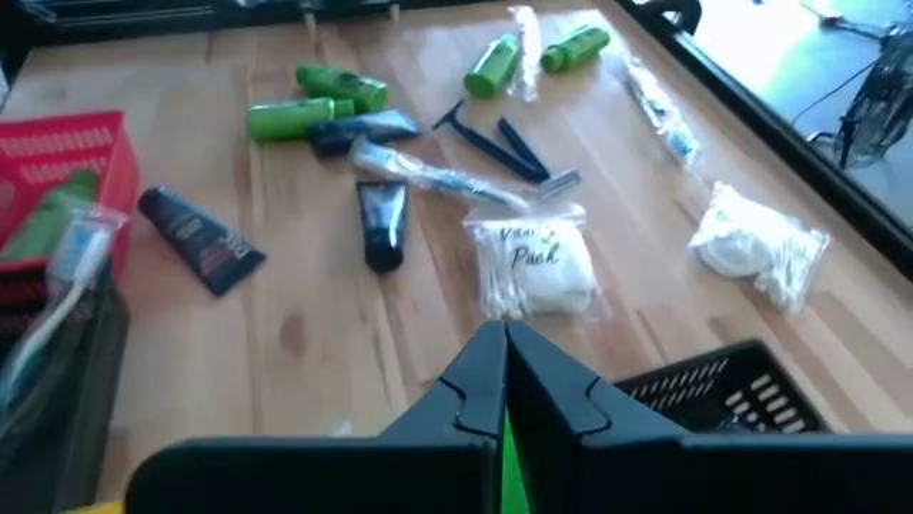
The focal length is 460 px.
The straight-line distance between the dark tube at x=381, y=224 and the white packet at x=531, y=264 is 117 millimetres.
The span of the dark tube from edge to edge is 33 millimetres.
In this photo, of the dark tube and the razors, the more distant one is the razors.
